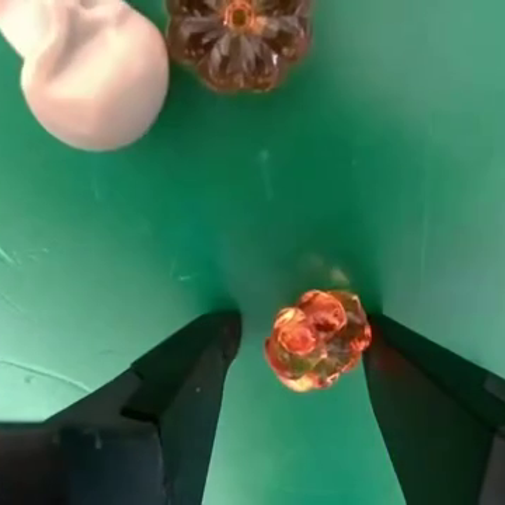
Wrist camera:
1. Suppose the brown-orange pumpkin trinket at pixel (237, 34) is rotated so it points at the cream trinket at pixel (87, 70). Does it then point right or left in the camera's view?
left
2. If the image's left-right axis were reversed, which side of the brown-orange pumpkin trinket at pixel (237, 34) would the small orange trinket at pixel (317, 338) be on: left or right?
left
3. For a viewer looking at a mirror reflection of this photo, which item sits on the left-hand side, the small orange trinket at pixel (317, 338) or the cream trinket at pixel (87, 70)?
the small orange trinket
